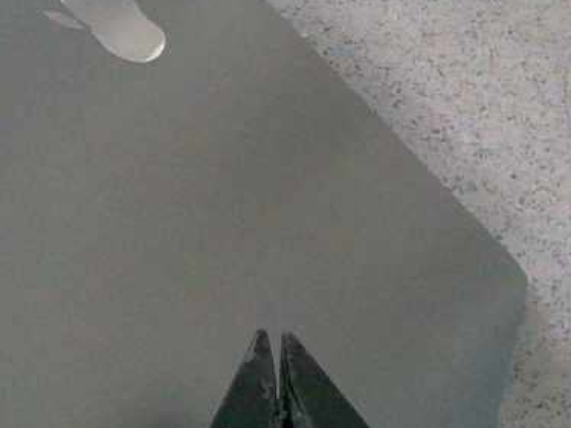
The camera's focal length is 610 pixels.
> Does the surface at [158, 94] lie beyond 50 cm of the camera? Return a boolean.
false
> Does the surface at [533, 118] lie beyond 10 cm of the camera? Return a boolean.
true
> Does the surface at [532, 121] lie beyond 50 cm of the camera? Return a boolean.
false
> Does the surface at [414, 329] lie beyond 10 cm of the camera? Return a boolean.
true
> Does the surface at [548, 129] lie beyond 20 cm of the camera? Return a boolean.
true
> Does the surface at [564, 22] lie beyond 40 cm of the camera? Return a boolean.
false
